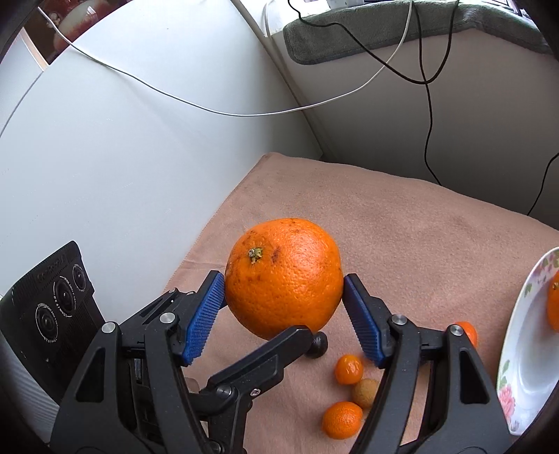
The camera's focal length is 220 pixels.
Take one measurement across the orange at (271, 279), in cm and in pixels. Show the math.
Physical size ≈ 6.5 cm
Endpoints: (225, 286), (341, 270)
Size in pixels = √((341 − 225)² + (286 − 270)²) = 117 px
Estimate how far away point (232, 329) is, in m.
0.231
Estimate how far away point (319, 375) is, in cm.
16.1
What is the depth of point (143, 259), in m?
0.280
